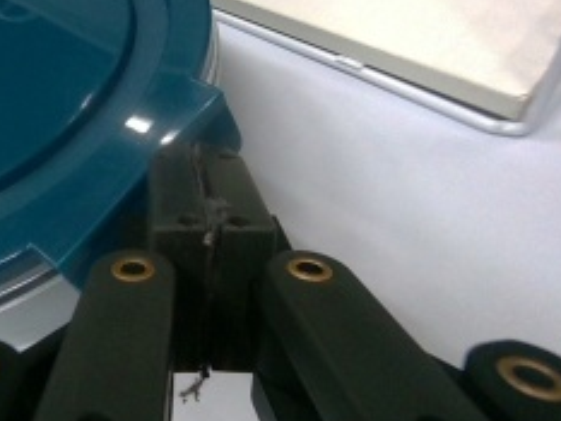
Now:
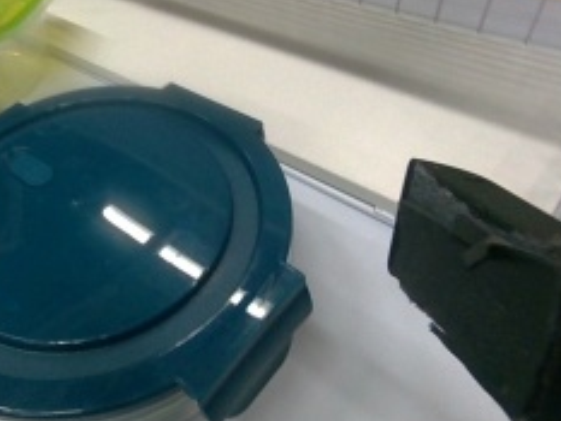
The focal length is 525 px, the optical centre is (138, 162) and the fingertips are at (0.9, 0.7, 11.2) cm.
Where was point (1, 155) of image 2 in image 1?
out of view
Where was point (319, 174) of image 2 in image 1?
[272, 21]
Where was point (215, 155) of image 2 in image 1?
out of view
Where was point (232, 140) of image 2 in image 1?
out of view
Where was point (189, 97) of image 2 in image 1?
out of view
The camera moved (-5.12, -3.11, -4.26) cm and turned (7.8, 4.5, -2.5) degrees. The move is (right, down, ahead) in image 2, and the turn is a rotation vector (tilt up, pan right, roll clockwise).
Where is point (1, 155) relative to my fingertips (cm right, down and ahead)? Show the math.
In image 1: out of view, so can't triangulate
Depth by eye ≈ 21.4 cm
Right of the camera = (x − centre x) × depth / focal length = (1 − 138) × 21.4 / 525 = -5.6 cm
Down from the camera = (y − centre y) × depth / focal length = (155 − 162) × 21.4 / 525 = -0.3 cm
Offset = (right, down, depth) − fingertips = (-5.6, -0.3, 21.4) − (0.9, 0.7, 11.2) = (-6.5, -1.0, 10.2) cm
If I closed now, would that point be between the fingertips? no
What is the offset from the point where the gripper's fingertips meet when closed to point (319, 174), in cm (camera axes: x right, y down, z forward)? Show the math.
In image 1: (272, 21)
Lens distortion: small
With the camera's turn undone = (272, 21) rotated by (-7.8, -4.5, 2.5) degrees = (230, 102)
Parallax in x = 230 − 319 = -89 px
Pixels from centre = 230 − 138 = 92 px
Depth = (focal length × move right − pixels from centre × move ahead) / parallax = (525 × (-5.12) − 92 × (-4.26)) / (-89) = (-2688 − (-391.92)) / (-89) = -2296.08 / (-89) = 25.8 cm
Right of the camera = (x − centre x) × depth / focal length = (319 − 138) × 25.8 / 525 = 8.9 cm
Down from the camera = (y − centre y) × depth / focal length = (174 − 162) × 25.8 / 525 = 0.6 cm
Offset = (right, down, depth) − fingertips = (8.9, 0.6, 25.8) − (0.9, 0.7, 11.2) = (8.0, -0.1, 14.6) cm
If I closed now, would that point be between the fingertips? no
